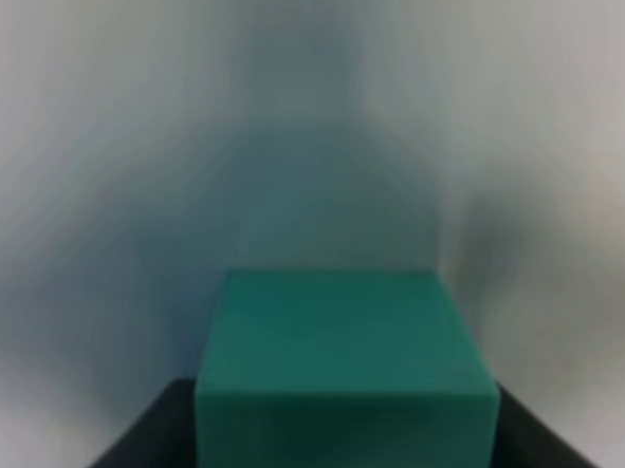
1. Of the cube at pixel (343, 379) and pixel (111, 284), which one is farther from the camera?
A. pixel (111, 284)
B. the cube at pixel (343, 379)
A.
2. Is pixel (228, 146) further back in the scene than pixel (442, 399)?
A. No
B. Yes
B.
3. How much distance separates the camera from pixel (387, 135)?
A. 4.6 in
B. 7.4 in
A.
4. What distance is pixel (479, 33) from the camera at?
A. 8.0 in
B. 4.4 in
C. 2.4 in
B.
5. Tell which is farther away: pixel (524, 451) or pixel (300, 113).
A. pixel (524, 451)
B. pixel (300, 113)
B.
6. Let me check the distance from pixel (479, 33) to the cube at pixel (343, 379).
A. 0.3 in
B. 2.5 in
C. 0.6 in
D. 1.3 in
B.
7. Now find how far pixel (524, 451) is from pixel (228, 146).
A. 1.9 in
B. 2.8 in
B.
